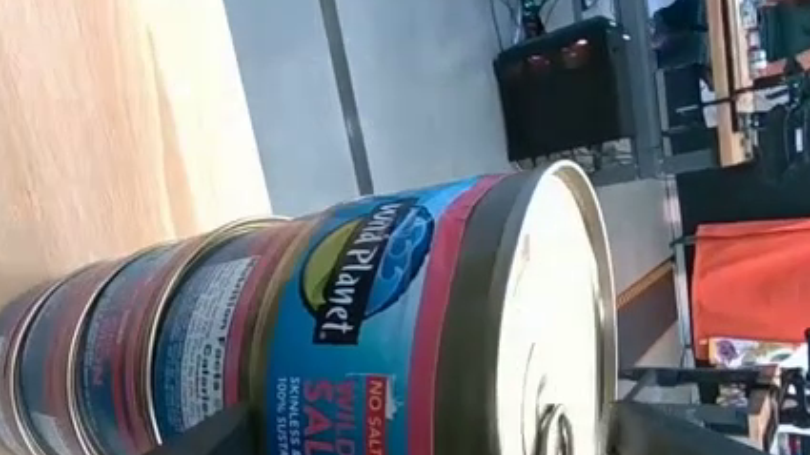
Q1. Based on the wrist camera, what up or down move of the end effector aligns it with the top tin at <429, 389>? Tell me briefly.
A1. Estimate: 1.3 cm up.

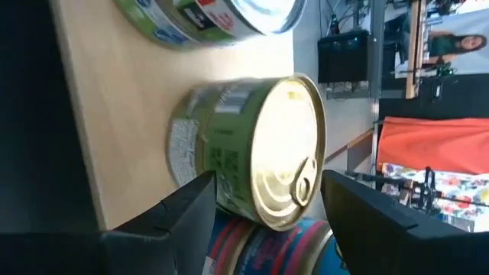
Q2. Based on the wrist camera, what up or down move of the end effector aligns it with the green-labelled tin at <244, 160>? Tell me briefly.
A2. Estimate: 0.4 cm up.

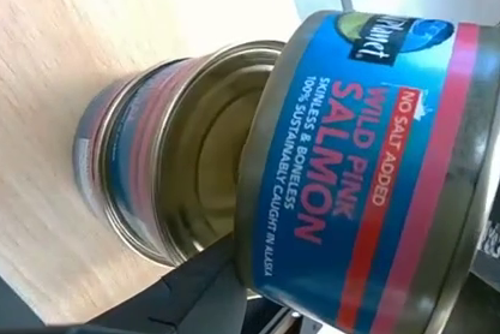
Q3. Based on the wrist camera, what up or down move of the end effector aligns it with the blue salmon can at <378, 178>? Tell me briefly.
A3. Estimate: 3.0 cm up.

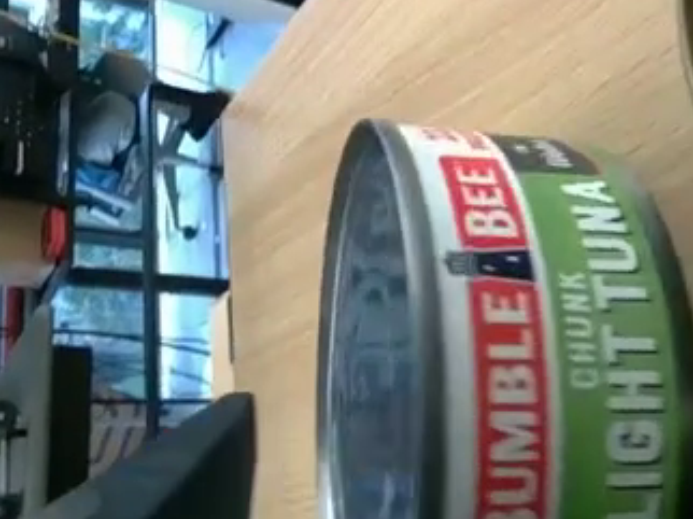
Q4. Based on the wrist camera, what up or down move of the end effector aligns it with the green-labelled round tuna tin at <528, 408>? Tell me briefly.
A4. Estimate: 2.1 cm up.

